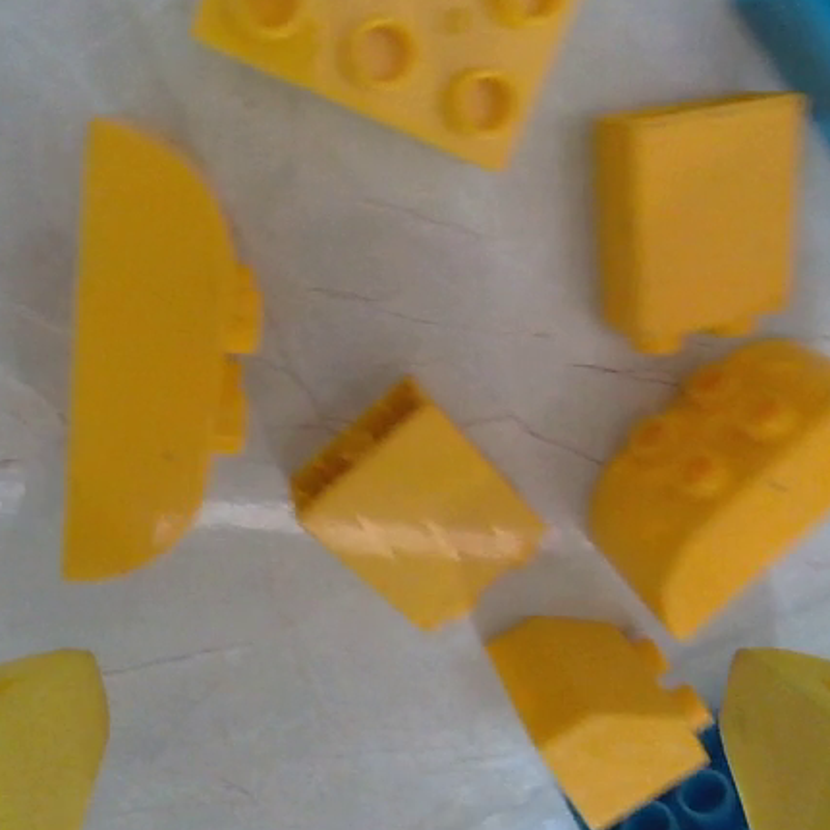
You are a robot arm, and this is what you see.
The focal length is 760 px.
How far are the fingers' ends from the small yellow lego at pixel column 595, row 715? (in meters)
0.068
